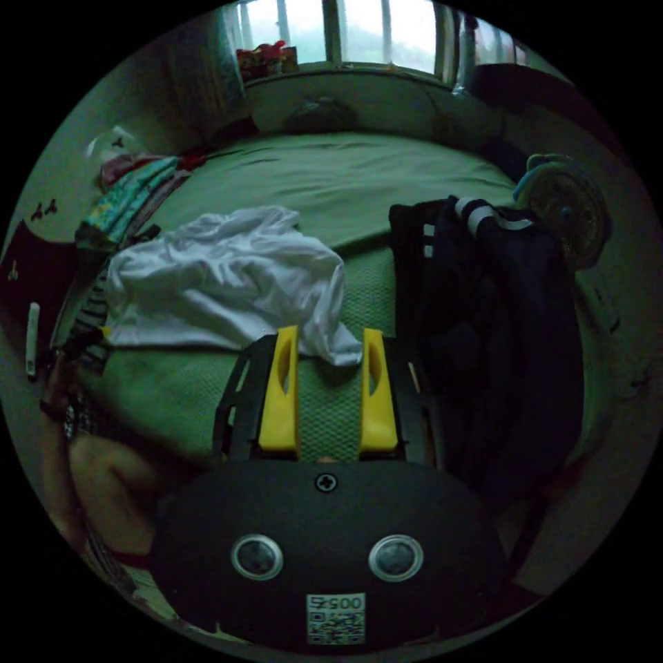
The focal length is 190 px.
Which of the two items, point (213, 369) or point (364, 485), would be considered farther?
point (213, 369)

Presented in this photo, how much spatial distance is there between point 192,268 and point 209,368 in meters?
0.171

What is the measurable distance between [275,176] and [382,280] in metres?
0.454

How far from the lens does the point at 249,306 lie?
24.6cm

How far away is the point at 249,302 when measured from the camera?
0.246m

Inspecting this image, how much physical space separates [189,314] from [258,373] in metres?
0.253

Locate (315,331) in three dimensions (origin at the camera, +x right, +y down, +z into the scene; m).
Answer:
(-0.018, -0.006, 0.201)

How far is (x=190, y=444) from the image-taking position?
177 mm

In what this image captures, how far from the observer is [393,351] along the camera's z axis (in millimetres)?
95

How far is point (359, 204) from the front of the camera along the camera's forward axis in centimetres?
32.9

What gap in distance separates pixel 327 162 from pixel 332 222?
0.347 meters

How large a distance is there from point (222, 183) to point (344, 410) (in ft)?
2.340

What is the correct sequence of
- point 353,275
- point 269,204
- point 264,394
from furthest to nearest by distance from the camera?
point 269,204, point 353,275, point 264,394

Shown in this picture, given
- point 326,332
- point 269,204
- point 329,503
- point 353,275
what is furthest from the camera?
point 269,204

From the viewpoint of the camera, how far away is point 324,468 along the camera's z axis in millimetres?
48

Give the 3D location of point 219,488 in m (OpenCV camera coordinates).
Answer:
(-0.033, 0.044, 0.040)

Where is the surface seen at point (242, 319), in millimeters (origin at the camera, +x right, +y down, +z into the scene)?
(-120, -23, 238)

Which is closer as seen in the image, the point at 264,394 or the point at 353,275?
the point at 264,394

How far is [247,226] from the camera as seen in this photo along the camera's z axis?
30.1 cm

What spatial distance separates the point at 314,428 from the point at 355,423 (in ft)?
0.135

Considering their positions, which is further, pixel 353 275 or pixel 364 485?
pixel 353 275

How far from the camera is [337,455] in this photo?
0.558 ft

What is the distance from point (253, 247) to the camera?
273mm
